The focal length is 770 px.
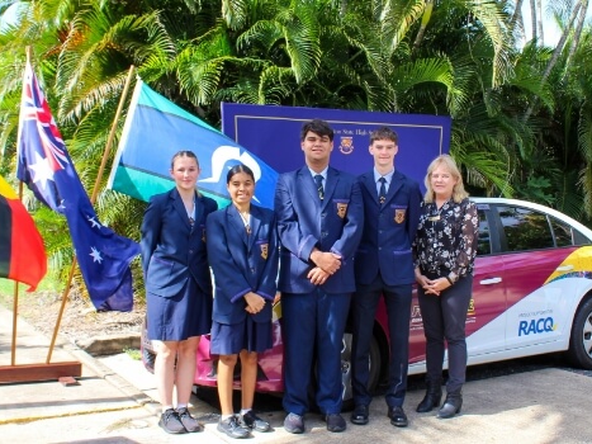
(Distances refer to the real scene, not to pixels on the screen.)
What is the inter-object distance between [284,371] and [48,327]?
4223mm

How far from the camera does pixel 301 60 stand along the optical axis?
25.5ft

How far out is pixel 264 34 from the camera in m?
8.28

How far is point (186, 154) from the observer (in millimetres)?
5050

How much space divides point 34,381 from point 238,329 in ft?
7.10

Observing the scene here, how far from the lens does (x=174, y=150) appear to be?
5.65 m

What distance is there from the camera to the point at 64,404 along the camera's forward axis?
221 inches

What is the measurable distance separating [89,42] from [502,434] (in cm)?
575

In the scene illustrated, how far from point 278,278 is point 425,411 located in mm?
1541

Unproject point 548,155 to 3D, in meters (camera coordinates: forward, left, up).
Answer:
(11.60, -3.79, 1.00)

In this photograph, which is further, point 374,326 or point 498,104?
point 498,104

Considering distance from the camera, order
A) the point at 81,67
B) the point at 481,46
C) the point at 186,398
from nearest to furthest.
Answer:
1. the point at 186,398
2. the point at 81,67
3. the point at 481,46

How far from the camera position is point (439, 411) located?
5540mm

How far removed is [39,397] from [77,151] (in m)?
3.21

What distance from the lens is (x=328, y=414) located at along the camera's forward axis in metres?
5.13

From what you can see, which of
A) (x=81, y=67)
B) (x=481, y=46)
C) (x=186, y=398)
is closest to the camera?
(x=186, y=398)

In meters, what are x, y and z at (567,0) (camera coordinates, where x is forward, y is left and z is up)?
(10.94, -3.85, 3.14)

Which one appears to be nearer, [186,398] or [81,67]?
[186,398]

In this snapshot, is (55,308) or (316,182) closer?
(316,182)

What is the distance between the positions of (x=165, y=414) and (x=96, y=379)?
4.87 ft

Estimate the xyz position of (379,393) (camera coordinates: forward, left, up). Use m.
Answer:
(6.02, -0.65, -1.34)

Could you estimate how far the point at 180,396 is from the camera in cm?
509

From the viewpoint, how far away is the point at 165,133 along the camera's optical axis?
18.6 ft
